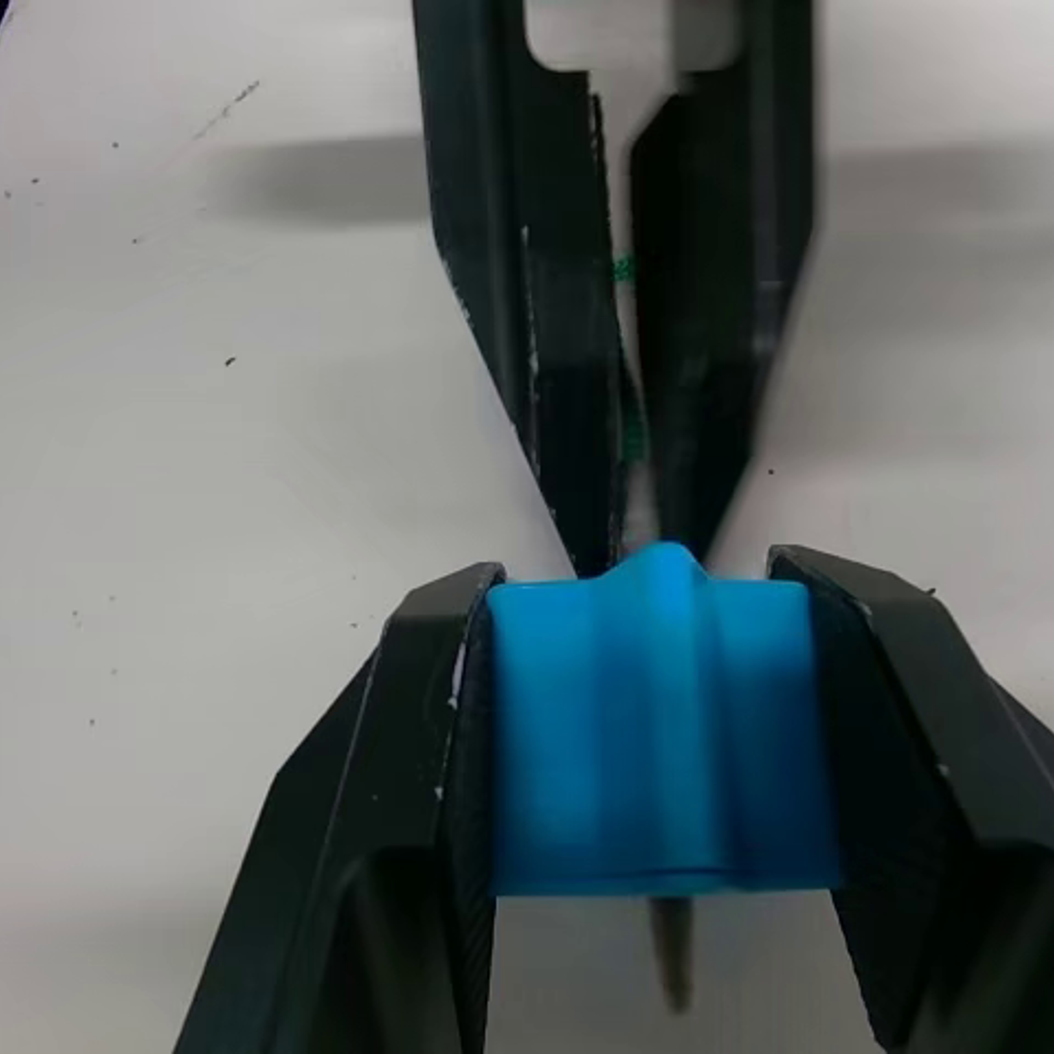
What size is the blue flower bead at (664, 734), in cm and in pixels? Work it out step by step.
Physical size ≈ 3.0 cm
Edges: (663, 543), (666, 896)
Size in the image = √((666 − 663)² + (896 − 543)²) = 353 px
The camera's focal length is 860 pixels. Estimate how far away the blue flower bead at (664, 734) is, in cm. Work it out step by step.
Distance from the camera = focal length × physical size / size in the image = 860 × 3.0 / 353 = 7.3 cm
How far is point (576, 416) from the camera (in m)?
0.084
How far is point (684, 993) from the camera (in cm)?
8.1
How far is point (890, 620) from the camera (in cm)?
7.2
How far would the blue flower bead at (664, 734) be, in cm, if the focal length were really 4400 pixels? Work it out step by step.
Distance from the camera = focal length × physical size / size in the image = 4400 × 3.0 / 353 = 37.4 cm
